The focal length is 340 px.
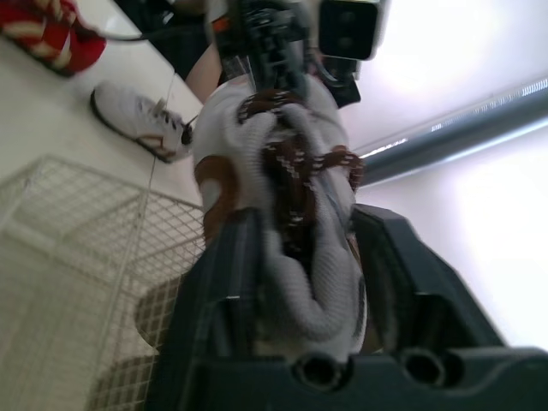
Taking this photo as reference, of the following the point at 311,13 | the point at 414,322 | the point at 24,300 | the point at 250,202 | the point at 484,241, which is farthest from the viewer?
the point at 484,241

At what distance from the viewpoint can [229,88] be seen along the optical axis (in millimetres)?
174

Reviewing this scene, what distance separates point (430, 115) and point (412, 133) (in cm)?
8.6

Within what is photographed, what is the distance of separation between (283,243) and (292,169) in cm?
2.2

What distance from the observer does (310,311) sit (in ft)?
0.256

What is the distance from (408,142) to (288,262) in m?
1.111

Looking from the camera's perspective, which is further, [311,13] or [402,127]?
[402,127]

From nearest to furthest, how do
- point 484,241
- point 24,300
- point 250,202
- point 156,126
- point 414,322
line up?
point 414,322, point 250,202, point 24,300, point 156,126, point 484,241

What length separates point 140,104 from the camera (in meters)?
0.452

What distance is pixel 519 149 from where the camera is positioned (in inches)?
37.92

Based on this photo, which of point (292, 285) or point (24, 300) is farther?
point (24, 300)

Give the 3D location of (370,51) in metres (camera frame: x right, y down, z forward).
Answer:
(0.063, -0.102, 0.219)

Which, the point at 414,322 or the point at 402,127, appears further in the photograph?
the point at 402,127

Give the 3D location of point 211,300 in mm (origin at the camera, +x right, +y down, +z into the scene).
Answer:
(-13, 19, 65)

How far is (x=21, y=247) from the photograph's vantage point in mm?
302

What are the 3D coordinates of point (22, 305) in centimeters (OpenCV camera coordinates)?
(-22.3, 8.8, 28.9)

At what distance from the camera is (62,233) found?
0.342m

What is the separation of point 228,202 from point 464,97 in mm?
1208

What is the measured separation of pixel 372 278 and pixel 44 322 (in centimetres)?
33.2

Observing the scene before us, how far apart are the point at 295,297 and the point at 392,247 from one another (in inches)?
0.99

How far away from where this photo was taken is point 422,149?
106.1 cm

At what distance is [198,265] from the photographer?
0.076 meters

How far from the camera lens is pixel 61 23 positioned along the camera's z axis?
1.190 feet
